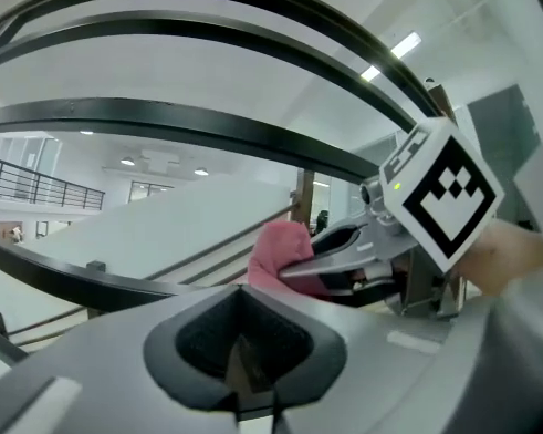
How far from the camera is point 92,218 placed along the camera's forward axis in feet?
3.16

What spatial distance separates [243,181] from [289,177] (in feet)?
4.60

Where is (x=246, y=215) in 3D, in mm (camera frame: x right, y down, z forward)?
(-231, -14, 1515)

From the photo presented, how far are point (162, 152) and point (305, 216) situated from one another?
17.219ft

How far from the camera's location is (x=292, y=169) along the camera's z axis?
9.191ft

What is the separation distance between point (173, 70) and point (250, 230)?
346.4 centimetres

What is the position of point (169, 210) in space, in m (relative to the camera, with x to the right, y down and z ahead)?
(-0.863, -0.045, 1.257)

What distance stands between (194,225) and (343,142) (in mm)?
3301

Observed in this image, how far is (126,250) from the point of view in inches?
42.97

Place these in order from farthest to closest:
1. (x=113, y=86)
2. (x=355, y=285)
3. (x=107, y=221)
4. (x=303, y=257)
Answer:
(x=113, y=86), (x=107, y=221), (x=303, y=257), (x=355, y=285)

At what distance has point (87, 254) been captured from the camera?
3.054ft

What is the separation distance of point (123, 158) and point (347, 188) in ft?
21.15

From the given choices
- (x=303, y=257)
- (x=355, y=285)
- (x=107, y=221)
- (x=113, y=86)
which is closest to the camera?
(x=355, y=285)

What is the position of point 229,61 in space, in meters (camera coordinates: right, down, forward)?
(-0.633, -2.806, 2.244)

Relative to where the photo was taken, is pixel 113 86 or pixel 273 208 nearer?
pixel 273 208

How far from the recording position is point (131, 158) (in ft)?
13.46

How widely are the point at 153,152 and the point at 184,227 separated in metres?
4.87

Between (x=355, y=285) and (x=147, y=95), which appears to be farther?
(x=147, y=95)

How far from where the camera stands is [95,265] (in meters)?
0.91

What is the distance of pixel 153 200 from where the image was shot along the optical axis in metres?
1.20

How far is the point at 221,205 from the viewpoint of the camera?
143.5 cm

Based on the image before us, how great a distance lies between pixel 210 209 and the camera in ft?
4.58
